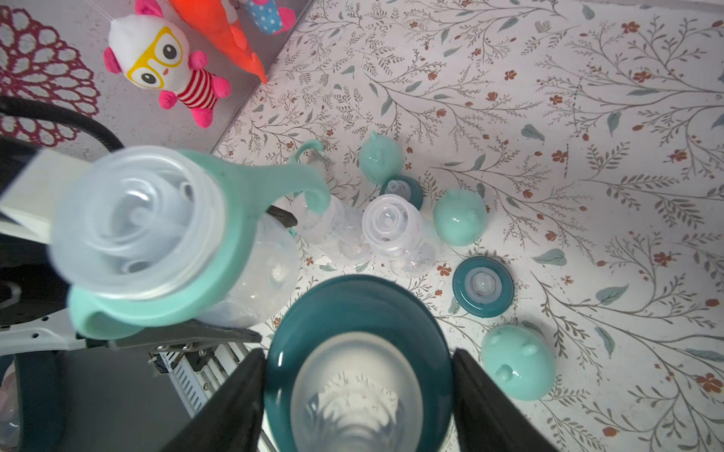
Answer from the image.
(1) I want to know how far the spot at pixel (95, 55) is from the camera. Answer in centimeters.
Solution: 46.0
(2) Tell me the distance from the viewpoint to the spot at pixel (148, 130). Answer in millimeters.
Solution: 567
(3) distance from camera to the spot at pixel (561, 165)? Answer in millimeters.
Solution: 324
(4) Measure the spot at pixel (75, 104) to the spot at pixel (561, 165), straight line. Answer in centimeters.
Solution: 81.1
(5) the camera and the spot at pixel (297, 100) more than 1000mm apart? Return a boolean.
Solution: false
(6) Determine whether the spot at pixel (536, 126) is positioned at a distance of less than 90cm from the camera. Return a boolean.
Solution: true
